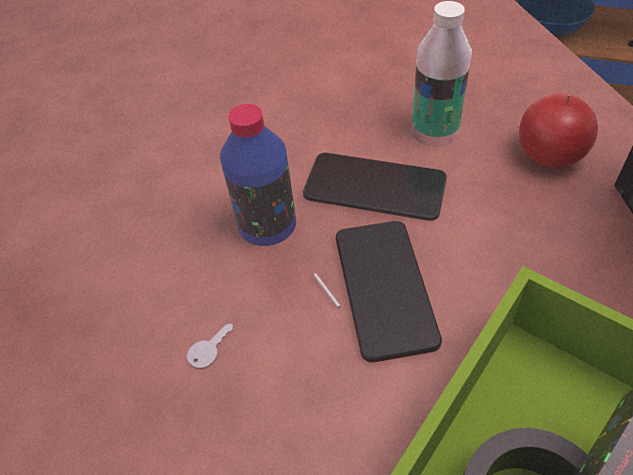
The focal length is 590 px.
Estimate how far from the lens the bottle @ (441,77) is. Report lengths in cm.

61.7 cm

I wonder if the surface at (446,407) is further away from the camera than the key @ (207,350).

no

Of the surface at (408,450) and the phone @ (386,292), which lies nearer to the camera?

the surface at (408,450)

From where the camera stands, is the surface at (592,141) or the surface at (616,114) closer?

the surface at (592,141)

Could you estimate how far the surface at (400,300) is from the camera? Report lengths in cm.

55.1 cm

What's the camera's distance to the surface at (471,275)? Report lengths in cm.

57.3 cm

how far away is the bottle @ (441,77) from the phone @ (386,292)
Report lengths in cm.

23.8 cm

